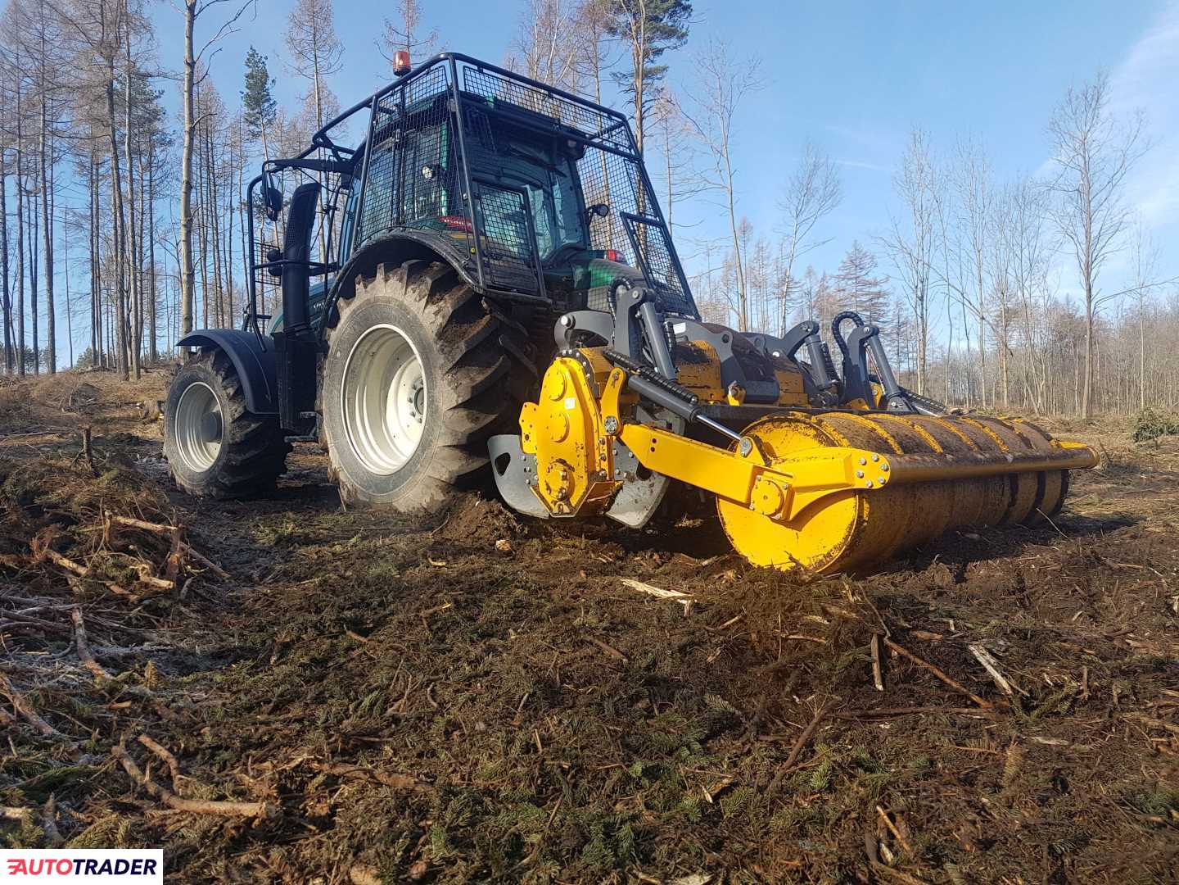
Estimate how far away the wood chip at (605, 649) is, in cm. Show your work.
Edge pixels: (586, 637), (628, 661)
Actual span ≈ 18.9 cm
Span in the image = √((628 − 586)² + (661 − 637)²) = 48 px
Focal length ≈ 730 px
Depth = focal length × actual span / span in the image = 730 × 18.9 / 48 = 287.4 cm
